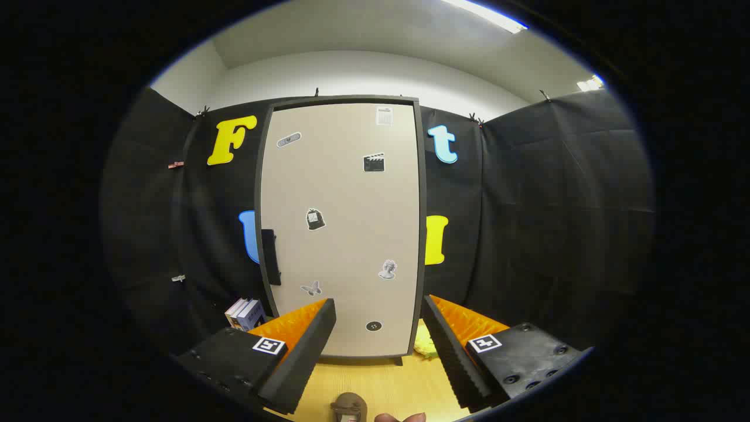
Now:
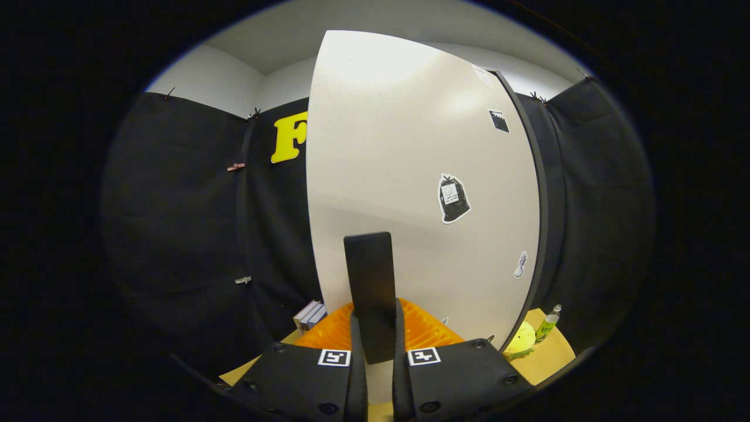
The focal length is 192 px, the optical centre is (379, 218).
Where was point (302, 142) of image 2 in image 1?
[237, 149]
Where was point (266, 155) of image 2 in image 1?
[204, 156]
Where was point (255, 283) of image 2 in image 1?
[188, 281]
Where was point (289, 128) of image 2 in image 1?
[229, 131]
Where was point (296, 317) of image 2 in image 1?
[227, 313]
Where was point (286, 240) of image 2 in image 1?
[213, 240]
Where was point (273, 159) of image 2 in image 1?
[209, 161]
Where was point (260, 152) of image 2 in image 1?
[199, 152]
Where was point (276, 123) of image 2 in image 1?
[219, 125]
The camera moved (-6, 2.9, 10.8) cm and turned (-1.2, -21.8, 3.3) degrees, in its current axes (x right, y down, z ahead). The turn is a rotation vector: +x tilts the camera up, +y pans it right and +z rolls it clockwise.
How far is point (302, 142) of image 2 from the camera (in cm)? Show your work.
In image 1: (237, 149)
Lens distortion: too large to triangulate
Depth ≈ 85.0 cm
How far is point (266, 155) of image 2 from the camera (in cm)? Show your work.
In image 1: (204, 156)
Lens distortion: too large to triangulate
Depth ≈ 86.9 cm
